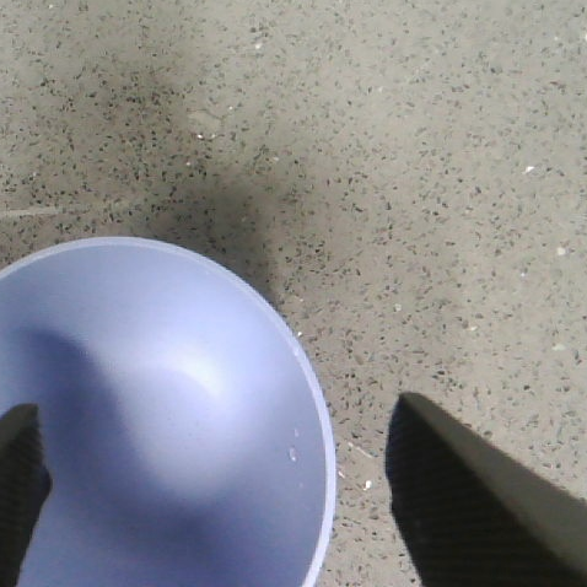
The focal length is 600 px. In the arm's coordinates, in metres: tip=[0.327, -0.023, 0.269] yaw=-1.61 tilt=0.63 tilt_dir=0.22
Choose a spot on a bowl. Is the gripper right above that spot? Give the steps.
Bowl: at (189, 458)
Spot straight below the gripper: (276, 435)
Error right in the picture: about -0.039 m
Error up in the picture: about -0.009 m
Picture right, in the arm's axes = (cos(yaw), sin(yaw)) = (cos(-1.61), sin(-1.61)) = (-0.039, -0.999)
Picture up, in the arm's axes = (-sin(yaw), cos(yaw)) = (0.999, -0.039)
Move = error right * picture right + error up * picture up = -0.039 * (-0.039, -0.999) + (-0.009) * (0.999, -0.039) = (-0.007, 0.039) m
Target = tip + move = (0.327, -0.023) + (-0.007, 0.039) = (0.320, 0.016) m
Distance to move = sqrt((-0.007)^2 + 0.039^2) = 0.040 m
Lined up (within 0.02 m)? 0.040 >= 0.02, so no
